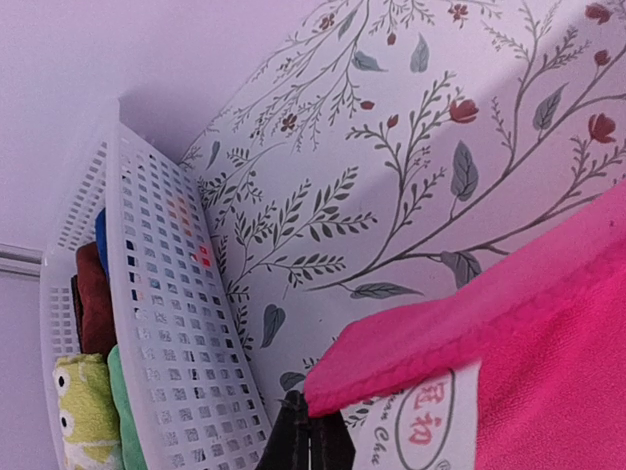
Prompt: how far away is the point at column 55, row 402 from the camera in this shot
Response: 251 mm.

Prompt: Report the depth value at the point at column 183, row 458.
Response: 122 mm.

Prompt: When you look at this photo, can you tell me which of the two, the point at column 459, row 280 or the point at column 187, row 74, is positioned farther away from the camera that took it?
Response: The point at column 187, row 74.

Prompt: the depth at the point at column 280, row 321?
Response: 214 mm.

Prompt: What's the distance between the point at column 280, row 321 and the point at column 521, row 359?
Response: 144 mm.

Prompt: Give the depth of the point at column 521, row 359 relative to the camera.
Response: 126 mm.

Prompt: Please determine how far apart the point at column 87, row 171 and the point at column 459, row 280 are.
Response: 311 mm.

